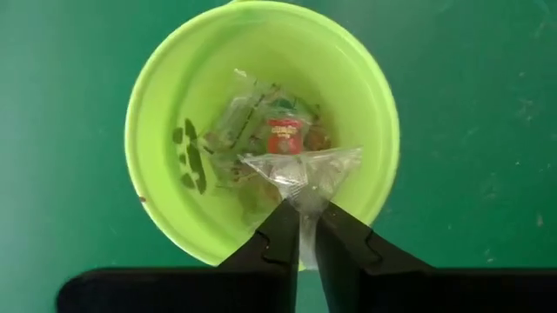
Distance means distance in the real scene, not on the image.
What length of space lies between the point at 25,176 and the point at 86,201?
0.059 meters

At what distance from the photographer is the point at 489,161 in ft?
0.917

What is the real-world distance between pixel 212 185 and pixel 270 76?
0.325 ft

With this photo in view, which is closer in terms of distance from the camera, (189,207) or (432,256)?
(189,207)

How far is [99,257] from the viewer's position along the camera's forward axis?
0.856 feet

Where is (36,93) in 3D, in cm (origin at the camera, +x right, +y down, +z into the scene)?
(-22.4, -6.0, 25.5)

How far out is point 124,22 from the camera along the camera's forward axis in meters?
0.258

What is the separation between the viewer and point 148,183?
155 millimetres

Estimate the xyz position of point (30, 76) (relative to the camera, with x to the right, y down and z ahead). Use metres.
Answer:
(-0.228, -0.076, 0.255)

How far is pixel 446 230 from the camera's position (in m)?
0.278

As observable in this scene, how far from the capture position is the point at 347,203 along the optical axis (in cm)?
17.8

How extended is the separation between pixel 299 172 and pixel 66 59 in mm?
272

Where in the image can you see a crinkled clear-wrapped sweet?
(303, 174)

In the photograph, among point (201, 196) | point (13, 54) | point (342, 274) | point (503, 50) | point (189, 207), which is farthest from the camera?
point (503, 50)

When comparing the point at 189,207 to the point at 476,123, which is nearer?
the point at 189,207

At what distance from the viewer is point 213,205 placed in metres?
0.213

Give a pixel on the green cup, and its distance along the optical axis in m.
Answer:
(165, 122), 0.182 m

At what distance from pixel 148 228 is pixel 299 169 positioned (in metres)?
0.215

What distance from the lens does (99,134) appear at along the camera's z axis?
0.259 meters
